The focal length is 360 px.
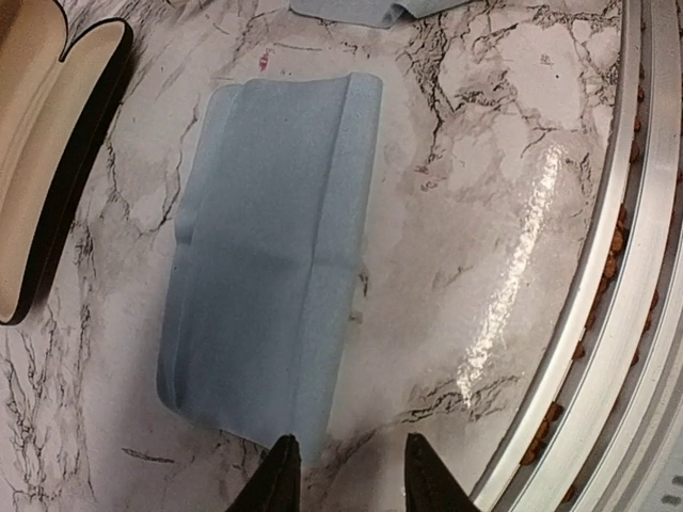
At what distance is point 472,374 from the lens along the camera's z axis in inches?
4.50

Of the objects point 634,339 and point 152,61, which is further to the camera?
point 152,61

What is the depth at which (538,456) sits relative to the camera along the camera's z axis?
4.47 inches

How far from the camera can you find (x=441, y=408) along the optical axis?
114 mm

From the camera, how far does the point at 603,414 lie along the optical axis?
0.109 meters

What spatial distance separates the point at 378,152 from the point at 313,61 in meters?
0.049

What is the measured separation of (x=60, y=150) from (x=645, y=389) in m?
0.297

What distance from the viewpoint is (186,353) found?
0.124m

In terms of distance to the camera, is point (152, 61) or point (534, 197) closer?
point (534, 197)

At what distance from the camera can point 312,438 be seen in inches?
4.60

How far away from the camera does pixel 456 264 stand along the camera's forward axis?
118mm

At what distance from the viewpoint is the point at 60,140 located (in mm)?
141

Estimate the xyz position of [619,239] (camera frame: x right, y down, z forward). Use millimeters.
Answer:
(110, -10, 118)

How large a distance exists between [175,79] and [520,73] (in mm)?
151

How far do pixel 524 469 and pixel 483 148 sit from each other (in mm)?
125

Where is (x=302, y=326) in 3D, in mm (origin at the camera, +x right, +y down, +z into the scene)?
(-15, 21, 120)
